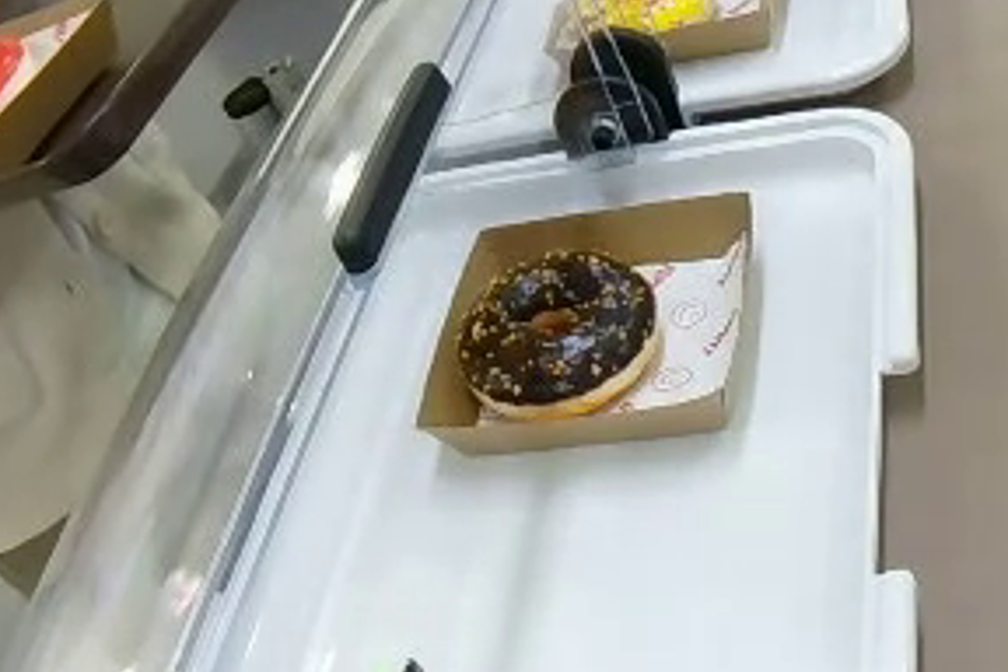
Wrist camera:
**Determine the physical width of the chocolate donut at (x=561, y=330). Use centimeters. Round it. Digits only.**
9

**Which is closest to the camera between the brown cardboard box at (x=680, y=229) and the white display tray at (x=663, y=638)?**
white display tray

**How far back from the lens is the chocolate donut at (x=561, y=330), in centimeters? Round it. Digits only.**
56

